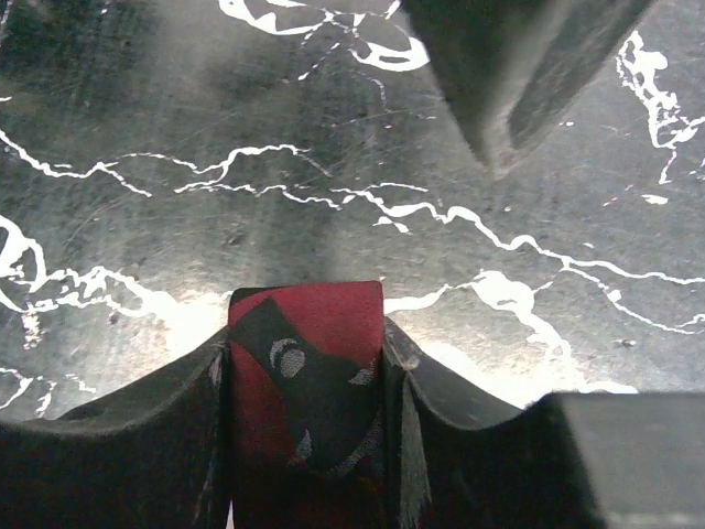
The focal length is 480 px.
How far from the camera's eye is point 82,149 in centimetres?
15.5

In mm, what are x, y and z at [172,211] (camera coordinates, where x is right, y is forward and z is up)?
(-60, 155, 18)

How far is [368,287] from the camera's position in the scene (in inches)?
4.92

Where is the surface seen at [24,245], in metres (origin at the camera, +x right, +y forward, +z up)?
(-0.107, 0.150, 0.006)

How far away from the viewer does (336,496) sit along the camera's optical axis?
11.1 centimetres

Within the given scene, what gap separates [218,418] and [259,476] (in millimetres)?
18

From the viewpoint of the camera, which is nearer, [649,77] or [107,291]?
[107,291]

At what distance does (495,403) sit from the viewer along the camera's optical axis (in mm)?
80

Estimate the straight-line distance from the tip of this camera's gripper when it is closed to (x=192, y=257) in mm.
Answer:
45

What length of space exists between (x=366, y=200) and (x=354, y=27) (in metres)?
0.06

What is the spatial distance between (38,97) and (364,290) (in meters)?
0.13

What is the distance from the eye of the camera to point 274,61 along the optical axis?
164mm

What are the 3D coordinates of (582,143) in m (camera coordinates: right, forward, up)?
(0.079, 0.168, 0.042)

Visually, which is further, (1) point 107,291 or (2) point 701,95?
(2) point 701,95

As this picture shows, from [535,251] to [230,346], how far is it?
10.5 cm

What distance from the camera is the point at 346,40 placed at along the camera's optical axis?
166mm

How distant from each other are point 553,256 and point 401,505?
0.336 feet

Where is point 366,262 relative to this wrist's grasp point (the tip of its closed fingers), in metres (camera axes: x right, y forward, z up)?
(0.018, 0.009, 0.020)

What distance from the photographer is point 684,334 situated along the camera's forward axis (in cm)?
16.3

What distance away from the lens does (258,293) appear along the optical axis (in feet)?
0.40

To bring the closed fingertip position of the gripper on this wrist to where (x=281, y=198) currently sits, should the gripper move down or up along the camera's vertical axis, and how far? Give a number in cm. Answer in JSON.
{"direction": "up", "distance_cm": 4.1}

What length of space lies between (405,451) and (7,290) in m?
0.14

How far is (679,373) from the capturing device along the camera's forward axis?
0.16 metres

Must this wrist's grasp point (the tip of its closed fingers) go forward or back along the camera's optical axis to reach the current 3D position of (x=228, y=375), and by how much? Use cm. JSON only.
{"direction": "back", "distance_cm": 3.1}
